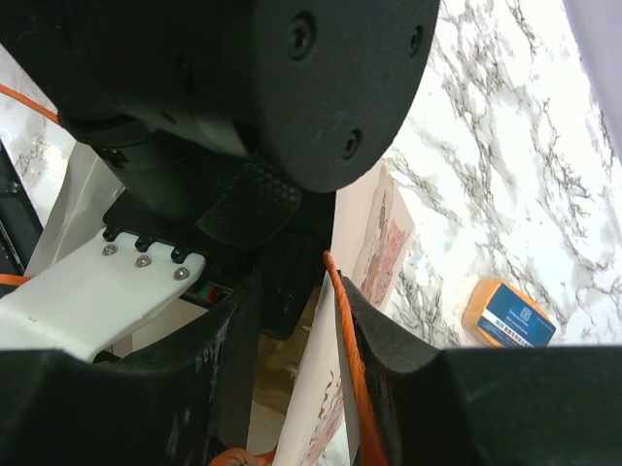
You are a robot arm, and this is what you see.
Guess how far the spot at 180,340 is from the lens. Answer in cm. Approximately 8.6 centimeters.
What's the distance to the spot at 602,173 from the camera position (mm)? Approximately 536 millimeters.
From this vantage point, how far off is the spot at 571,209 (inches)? Approximately 20.5 inches.
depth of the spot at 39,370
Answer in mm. Approximately 35 millimeters.
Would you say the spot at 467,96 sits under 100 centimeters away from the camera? Yep.
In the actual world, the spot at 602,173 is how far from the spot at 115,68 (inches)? Approximately 25.5 inches.
